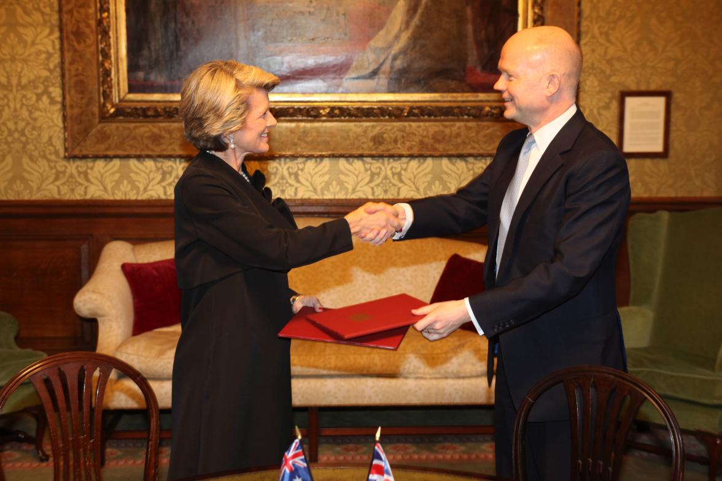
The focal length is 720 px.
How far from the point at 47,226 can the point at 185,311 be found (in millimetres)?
2843

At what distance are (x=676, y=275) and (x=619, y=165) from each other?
7.48 ft

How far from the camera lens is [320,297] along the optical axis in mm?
4430

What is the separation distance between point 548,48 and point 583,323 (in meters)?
0.88

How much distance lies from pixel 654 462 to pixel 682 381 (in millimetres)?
573

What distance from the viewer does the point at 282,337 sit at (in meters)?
2.27

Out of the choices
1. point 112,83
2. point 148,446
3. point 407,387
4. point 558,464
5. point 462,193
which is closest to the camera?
point 148,446

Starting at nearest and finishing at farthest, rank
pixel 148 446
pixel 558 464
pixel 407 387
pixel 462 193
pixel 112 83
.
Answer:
1. pixel 148 446
2. pixel 558 464
3. pixel 462 193
4. pixel 407 387
5. pixel 112 83

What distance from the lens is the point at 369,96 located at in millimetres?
4684

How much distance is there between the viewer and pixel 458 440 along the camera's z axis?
4125 millimetres

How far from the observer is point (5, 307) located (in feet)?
15.4

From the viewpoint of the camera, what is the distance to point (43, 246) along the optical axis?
15.4 feet

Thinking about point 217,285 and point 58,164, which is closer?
point 217,285

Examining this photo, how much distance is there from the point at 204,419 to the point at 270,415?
0.20 meters

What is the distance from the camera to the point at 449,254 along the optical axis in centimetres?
455

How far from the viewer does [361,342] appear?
2086 millimetres

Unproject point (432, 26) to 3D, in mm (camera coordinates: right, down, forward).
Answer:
(463, -1386, 4641)

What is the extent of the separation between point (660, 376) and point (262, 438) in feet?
7.33

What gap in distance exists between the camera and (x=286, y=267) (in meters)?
2.20

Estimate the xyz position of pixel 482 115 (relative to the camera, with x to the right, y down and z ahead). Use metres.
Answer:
(0.80, -0.83, 4.73)

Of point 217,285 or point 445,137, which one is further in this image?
point 445,137

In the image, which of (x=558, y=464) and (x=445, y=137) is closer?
(x=558, y=464)

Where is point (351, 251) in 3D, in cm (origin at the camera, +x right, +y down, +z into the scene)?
(-6, 7, 455)
